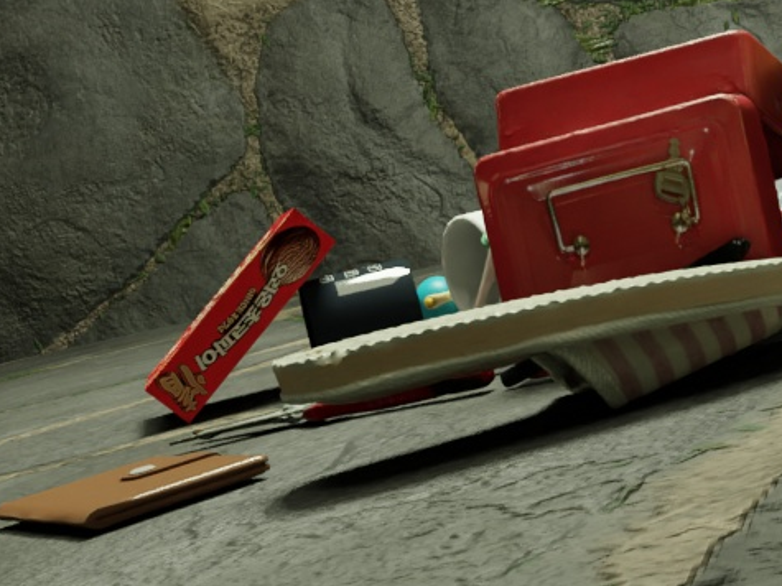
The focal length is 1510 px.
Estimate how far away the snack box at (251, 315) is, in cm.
105.5
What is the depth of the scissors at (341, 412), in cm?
83.5
